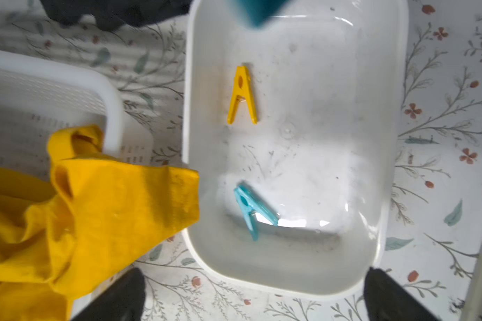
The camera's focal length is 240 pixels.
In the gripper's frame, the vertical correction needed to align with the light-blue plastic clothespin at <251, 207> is 7.5 centimetres down.
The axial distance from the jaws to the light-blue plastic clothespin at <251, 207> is 13.5 centimetres.
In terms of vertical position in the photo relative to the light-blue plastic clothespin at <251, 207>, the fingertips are further down.
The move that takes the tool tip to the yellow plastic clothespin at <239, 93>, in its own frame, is 2.1 centimetres to the left, 2.6 centimetres up and 18.4 centimetres forward.
